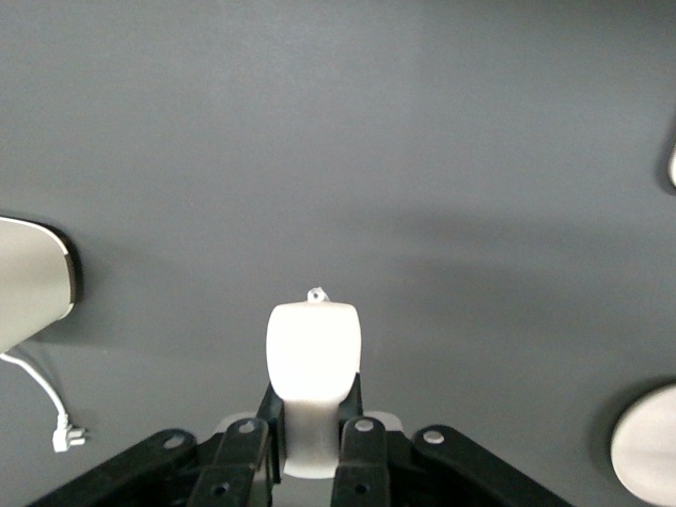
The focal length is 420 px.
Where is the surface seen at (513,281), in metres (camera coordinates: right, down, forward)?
(0.213, 0.034, 0.498)

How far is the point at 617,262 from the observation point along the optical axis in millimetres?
479

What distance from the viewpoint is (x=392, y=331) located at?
0.53 meters

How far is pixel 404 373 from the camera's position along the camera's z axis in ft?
1.81

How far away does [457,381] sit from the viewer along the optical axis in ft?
1.80

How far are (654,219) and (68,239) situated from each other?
0.71 meters

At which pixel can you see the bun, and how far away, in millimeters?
(313,354), 147 millimeters

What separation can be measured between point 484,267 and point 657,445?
350mm

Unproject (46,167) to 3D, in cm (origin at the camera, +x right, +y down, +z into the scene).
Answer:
(-35.5, -10.5, 50.5)

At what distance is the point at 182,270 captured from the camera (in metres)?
0.53

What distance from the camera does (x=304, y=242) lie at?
507 millimetres

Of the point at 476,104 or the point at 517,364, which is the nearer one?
the point at 476,104

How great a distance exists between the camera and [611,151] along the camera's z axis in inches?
17.41

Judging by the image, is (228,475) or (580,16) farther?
(580,16)

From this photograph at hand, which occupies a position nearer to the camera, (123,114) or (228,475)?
(228,475)

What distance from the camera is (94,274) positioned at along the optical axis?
0.55 meters

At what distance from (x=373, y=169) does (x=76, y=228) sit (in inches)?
15.08

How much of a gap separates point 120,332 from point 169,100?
1.049 feet
